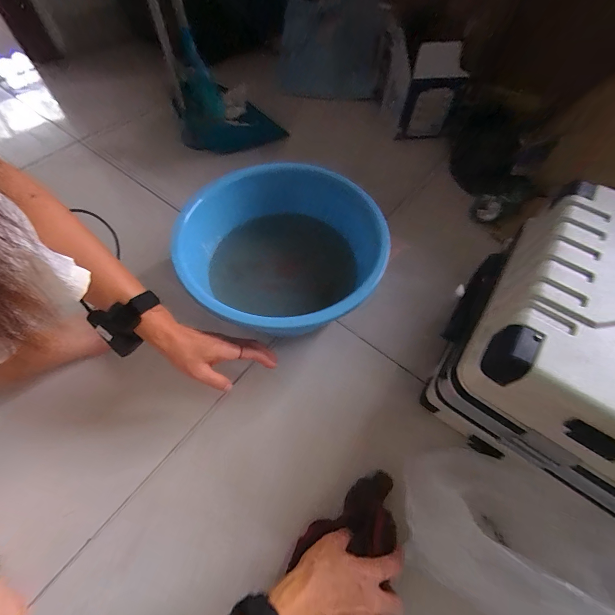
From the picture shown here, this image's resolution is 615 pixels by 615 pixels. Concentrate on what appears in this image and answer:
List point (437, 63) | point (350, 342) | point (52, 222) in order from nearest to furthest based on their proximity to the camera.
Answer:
point (52, 222)
point (350, 342)
point (437, 63)

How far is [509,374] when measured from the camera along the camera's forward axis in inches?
12.08

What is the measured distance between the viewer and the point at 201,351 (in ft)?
1.341

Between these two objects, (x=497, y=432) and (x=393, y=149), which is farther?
(x=393, y=149)

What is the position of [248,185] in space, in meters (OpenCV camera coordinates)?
(-0.120, -0.247, 0.611)

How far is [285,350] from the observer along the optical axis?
1.797 ft

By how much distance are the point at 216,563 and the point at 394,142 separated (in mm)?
1098

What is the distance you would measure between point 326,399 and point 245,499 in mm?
193

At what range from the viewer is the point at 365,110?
95.1 cm

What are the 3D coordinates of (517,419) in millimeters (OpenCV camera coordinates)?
(237, 127, 340)

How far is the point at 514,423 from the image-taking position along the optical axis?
347mm

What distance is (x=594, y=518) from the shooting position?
1.208 ft

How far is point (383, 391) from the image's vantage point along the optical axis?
1.710ft

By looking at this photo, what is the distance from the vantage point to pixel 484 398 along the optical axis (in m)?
0.352

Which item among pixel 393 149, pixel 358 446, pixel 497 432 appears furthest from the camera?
pixel 393 149

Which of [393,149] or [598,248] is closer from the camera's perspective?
[598,248]

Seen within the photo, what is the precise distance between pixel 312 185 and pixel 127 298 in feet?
1.284

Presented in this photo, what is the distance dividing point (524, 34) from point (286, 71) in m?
0.727

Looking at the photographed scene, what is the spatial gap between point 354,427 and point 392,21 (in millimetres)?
899

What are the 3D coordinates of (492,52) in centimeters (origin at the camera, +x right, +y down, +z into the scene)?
(37.0, -51.0, 60.1)

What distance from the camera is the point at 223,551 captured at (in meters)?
0.430

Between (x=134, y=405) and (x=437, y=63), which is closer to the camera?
(x=134, y=405)

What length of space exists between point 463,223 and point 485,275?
0.933ft
